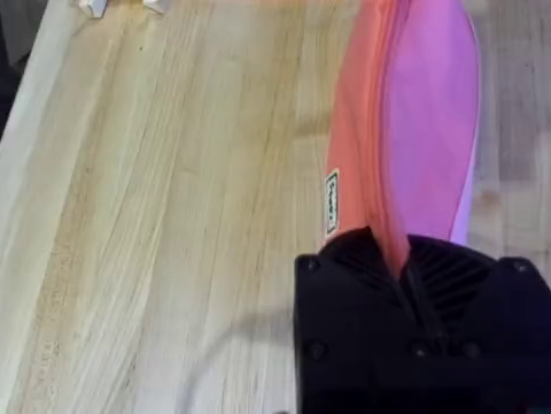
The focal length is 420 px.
Depth estimate for the spot at pixel (16,43), please. Use a full sentence. Seen from the camera, the spot at pixel (16,43) lies at a depth of 162.1 centimeters.
How far is the spot at pixel (164,77) from me, looking through this camera? Use a full sentence. The image puts the spot at pixel (164,77) at a depth of 35.8 centimeters.
Looking from the camera, how much further away is the spot at pixel (21,74) than the spot at pixel (271,275)? Use a full sentence. The range offset of the spot at pixel (21,74) beyond the spot at pixel (271,275) is 138.0 centimeters.
Judge whether the spot at pixel (224,53) lies more than 60 centimeters away from the camera. Return a boolean. false
The spot at pixel (157,61) is how far from the camera? Use a full sentence. Measured from the camera, the spot at pixel (157,61) is 36.6 centimeters away.
Range to the spot at pixel (232,86)? Use a full sentence. From where the picture was taken, the spot at pixel (232,86) is about 33.6 centimeters away.
